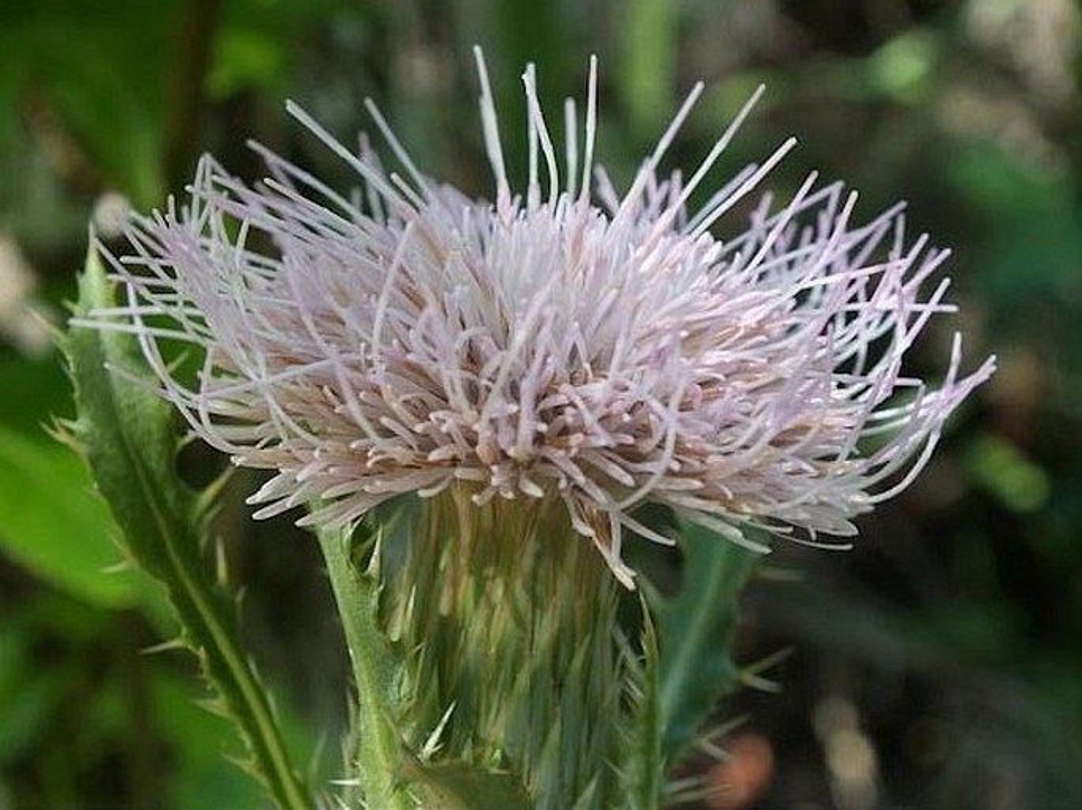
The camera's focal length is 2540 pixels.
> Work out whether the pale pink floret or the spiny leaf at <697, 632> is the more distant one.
The spiny leaf.
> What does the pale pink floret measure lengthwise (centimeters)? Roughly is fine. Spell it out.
Five centimetres.
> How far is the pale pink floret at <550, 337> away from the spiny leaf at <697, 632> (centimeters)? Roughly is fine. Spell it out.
Three centimetres.
